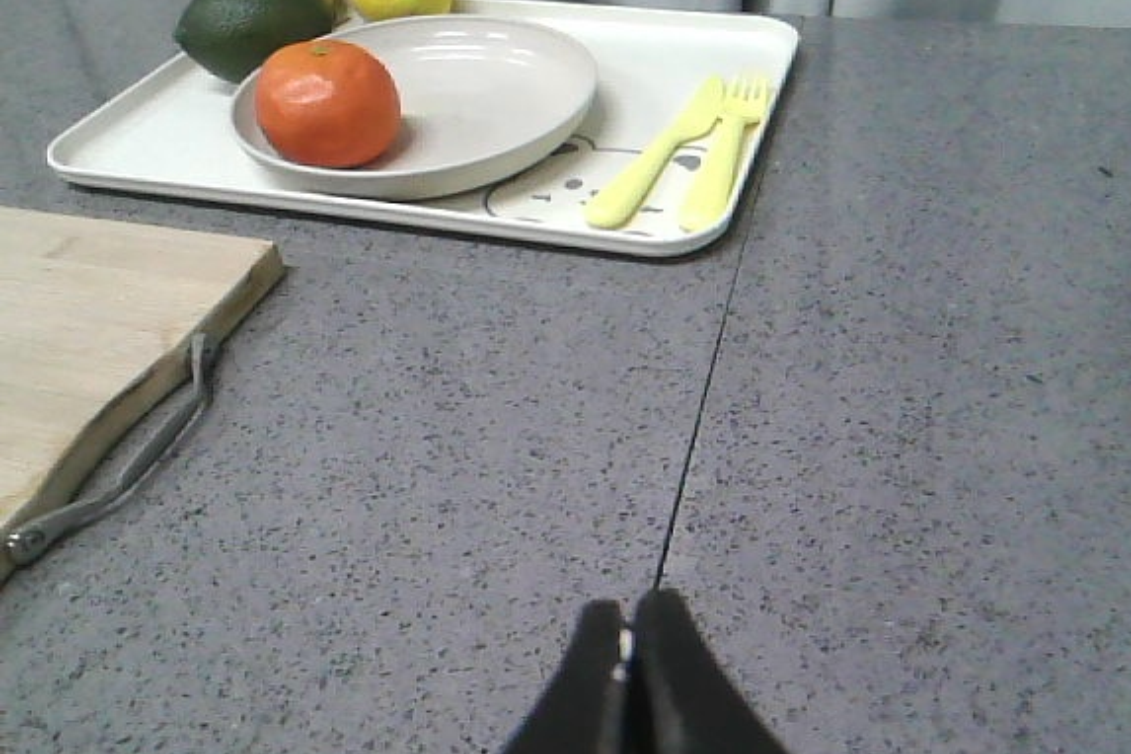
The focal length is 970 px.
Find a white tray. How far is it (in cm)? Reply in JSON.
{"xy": [731, 72], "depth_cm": 58.9}
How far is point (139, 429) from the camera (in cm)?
37.7
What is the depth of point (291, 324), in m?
0.424
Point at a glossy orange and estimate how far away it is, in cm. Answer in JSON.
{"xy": [326, 103], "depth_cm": 47.7}
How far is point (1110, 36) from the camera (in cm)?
61.3
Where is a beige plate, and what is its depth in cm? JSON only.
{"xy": [474, 83], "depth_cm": 59.5}
